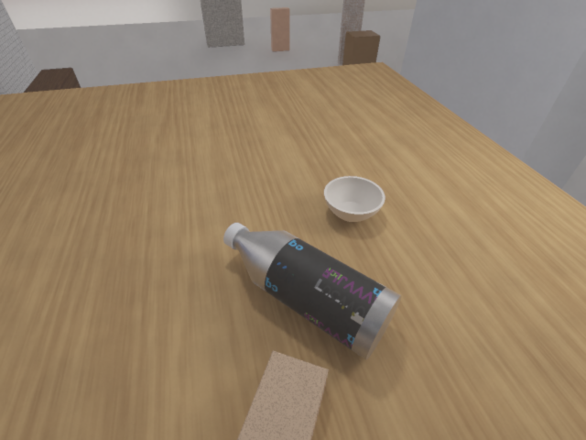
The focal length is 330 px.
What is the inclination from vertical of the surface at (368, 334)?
37°

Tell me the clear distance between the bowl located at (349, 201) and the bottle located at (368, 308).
3 inches

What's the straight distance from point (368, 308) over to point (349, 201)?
9 inches

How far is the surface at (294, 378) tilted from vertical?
90°

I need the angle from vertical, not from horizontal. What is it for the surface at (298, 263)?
74°

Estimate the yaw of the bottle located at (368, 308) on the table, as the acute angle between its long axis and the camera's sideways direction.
38°

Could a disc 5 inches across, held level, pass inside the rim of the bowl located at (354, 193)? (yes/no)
no

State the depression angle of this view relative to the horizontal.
43°

